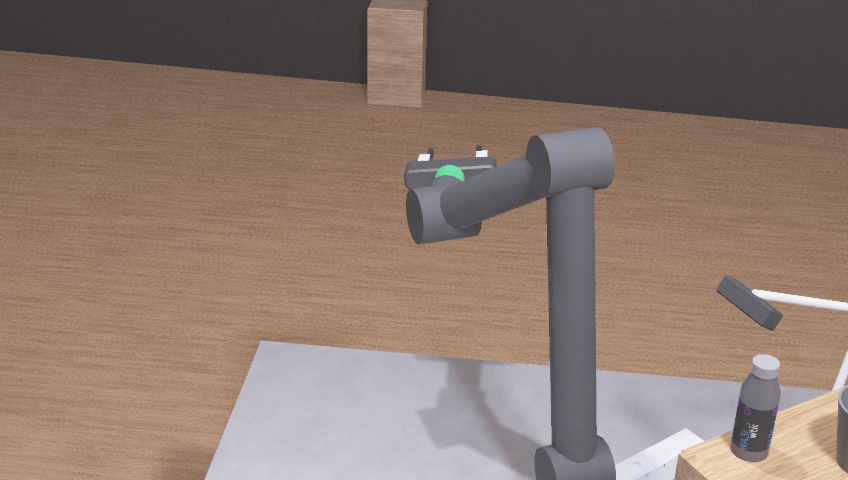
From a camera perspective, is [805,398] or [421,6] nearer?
[805,398]

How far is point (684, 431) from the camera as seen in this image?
191.9 cm

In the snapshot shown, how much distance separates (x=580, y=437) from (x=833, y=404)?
33.5 cm

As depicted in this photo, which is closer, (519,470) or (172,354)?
(519,470)

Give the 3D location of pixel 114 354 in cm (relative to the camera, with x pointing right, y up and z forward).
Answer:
(-80.9, -29.9, 330.2)

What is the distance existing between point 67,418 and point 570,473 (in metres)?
1.728

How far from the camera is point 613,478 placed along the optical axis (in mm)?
1734

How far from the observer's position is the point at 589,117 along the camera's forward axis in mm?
4656

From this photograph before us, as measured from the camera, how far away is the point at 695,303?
3.577 m

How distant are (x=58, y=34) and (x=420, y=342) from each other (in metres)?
2.432

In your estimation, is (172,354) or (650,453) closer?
(650,453)

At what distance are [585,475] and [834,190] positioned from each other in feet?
9.091

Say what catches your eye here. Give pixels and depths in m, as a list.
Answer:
- bottle (757, 410): 1.426 m

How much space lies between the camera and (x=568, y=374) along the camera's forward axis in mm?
1682

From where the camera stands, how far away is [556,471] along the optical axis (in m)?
1.708

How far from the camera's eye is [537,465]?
5.806 ft

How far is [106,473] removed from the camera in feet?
9.511

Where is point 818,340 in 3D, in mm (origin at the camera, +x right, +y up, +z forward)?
(1071, -273, 3431)
